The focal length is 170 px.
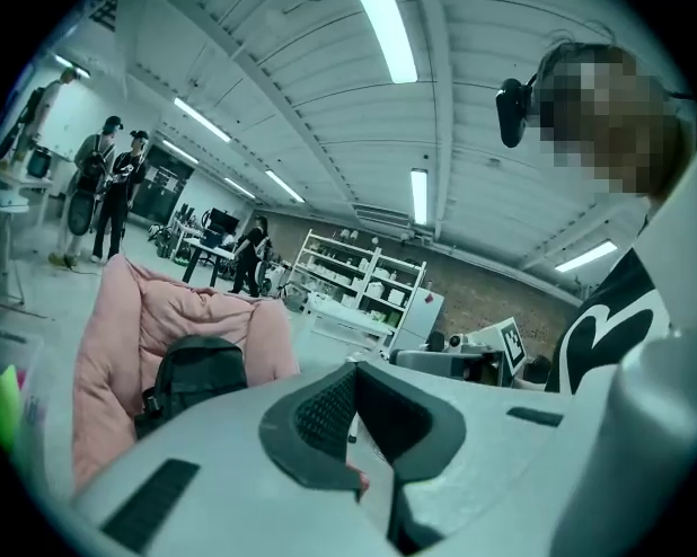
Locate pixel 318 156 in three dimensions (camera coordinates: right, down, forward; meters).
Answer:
(-0.505, -2.049, 2.487)

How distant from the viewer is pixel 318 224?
15.313 ft

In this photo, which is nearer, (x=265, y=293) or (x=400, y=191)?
(x=400, y=191)

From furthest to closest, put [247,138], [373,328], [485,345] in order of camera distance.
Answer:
[247,138]
[373,328]
[485,345]

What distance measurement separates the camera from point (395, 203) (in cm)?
327.9

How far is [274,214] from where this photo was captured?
17.411ft

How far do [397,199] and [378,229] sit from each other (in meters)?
1.091

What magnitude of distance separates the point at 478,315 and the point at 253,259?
4.647 m

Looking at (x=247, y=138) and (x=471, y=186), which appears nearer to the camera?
(x=471, y=186)

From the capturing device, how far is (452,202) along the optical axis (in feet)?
8.028

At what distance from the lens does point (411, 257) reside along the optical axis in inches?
151.76

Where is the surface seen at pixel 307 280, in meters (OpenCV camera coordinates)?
(-0.998, 0.040, 4.075)

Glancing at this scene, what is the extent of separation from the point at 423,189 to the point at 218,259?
123.14 inches

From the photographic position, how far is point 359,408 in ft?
0.307

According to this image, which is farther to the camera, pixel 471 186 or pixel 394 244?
pixel 394 244

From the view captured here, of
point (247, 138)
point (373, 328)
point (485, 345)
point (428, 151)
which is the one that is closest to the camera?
point (485, 345)

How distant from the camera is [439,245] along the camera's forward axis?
3.528 m

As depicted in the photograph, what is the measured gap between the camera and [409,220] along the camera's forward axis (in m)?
3.300

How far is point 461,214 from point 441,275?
1.467m

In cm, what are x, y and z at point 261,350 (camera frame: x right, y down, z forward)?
(-32.0, 26.2, 56.0)

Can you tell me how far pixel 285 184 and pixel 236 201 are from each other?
2.907 m

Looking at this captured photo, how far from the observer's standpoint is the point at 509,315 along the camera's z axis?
2.915 m

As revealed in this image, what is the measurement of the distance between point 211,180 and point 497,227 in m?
7.492
